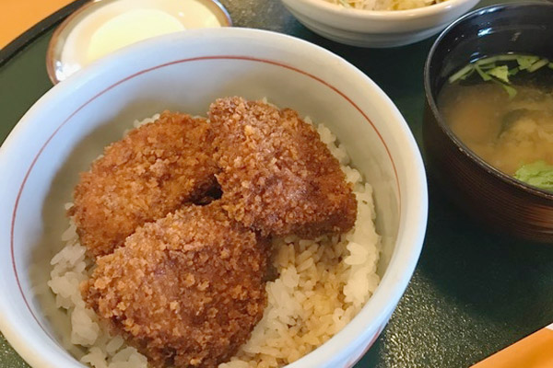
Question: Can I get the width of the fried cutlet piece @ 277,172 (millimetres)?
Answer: 44

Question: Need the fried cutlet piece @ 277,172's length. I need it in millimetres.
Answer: 67

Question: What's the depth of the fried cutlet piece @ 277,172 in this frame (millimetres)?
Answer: 302

